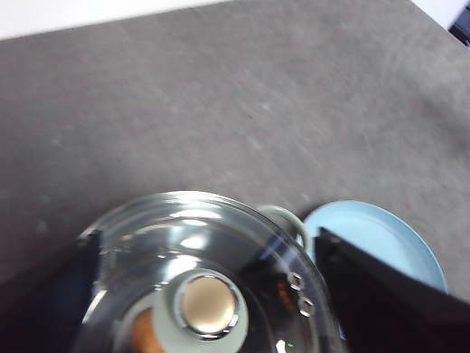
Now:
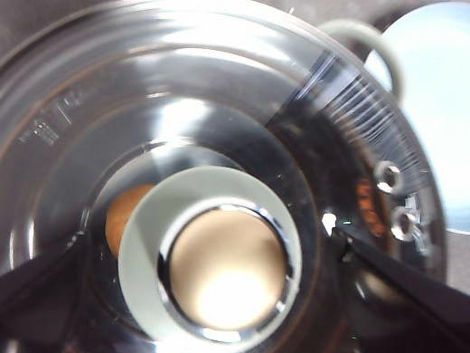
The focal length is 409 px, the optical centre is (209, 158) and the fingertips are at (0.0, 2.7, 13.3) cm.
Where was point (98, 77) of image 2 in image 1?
[136, 236]
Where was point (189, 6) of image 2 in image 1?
[189, 199]
